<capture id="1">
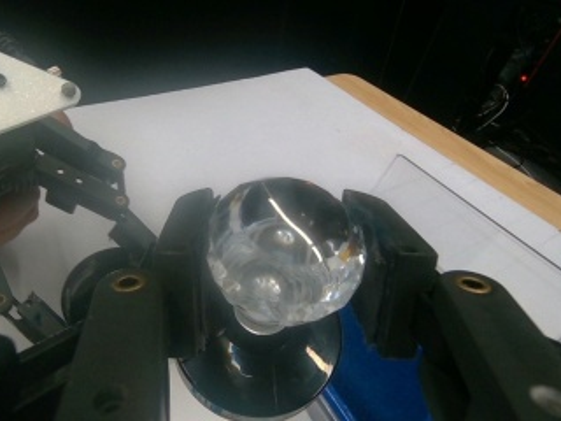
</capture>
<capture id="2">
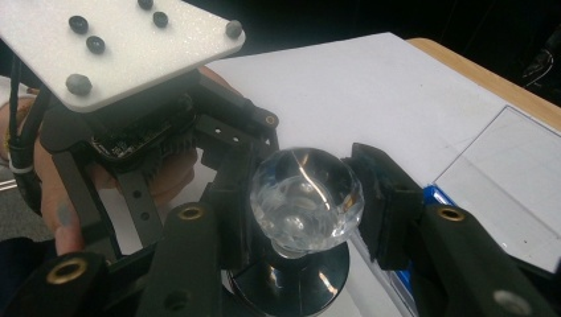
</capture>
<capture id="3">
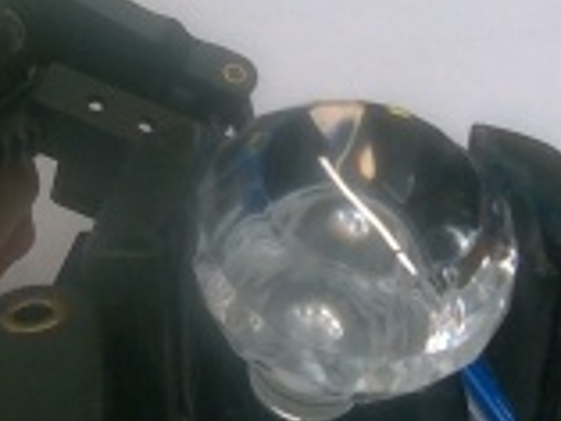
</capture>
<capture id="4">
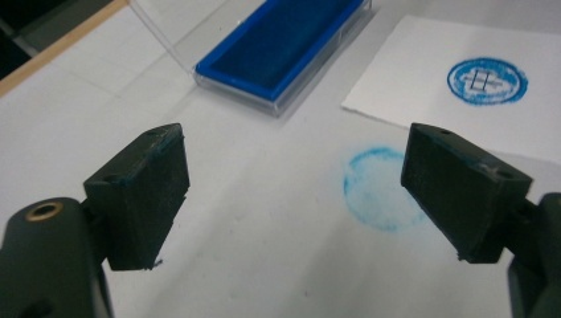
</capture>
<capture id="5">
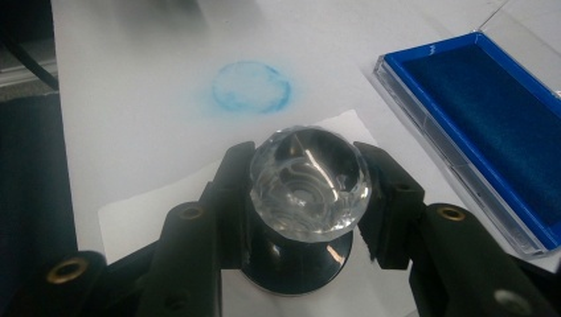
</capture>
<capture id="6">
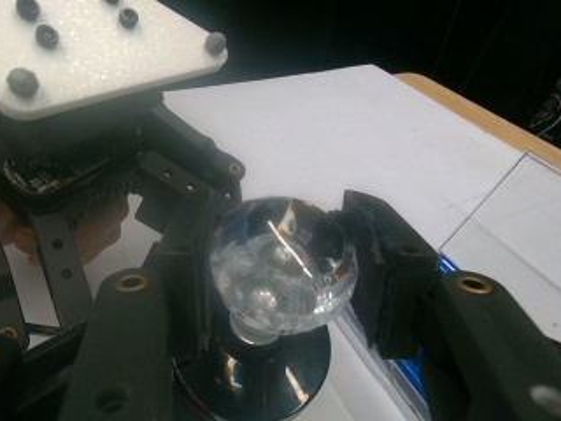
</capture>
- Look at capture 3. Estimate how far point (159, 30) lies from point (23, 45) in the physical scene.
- 2.6 centimetres
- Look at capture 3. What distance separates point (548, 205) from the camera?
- 8.1 centimetres
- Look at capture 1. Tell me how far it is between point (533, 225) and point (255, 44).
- 104.9 centimetres
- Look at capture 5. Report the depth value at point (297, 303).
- 10.6 centimetres
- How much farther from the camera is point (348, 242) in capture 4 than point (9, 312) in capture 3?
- 7.3 centimetres
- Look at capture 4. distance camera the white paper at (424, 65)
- 19.6 centimetres
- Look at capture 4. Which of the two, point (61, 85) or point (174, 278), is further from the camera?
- point (61, 85)
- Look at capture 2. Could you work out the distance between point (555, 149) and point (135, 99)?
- 41.9 centimetres
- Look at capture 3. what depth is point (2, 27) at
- 13.8 centimetres
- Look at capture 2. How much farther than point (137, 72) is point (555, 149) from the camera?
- 22.9 centimetres
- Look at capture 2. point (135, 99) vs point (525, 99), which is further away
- point (525, 99)
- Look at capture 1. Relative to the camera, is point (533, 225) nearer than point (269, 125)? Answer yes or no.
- yes
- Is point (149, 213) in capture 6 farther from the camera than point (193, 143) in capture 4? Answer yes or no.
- no
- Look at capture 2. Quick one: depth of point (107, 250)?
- 11.0 centimetres
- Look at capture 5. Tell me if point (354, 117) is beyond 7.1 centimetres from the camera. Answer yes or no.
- yes
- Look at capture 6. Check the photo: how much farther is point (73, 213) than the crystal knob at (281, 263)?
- 4.6 centimetres
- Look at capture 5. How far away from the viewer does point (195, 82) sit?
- 17.8 centimetres
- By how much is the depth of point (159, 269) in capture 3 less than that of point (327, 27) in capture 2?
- 110.3 centimetres
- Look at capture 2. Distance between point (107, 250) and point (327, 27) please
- 123.9 centimetres
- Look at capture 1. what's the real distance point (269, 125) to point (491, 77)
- 164.2 centimetres
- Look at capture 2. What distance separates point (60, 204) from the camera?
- 12.4 centimetres
